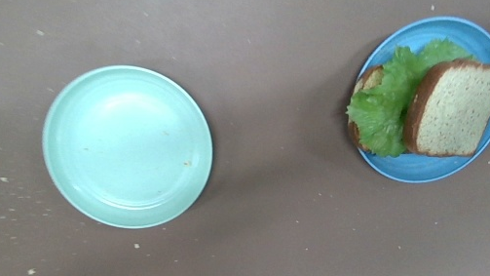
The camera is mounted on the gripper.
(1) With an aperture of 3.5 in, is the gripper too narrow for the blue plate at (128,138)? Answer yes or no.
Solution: Yes.
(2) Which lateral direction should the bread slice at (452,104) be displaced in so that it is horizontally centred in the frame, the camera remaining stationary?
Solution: Left.
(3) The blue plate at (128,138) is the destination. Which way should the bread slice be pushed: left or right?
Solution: Left.
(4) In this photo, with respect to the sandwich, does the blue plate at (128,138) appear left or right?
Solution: Left.
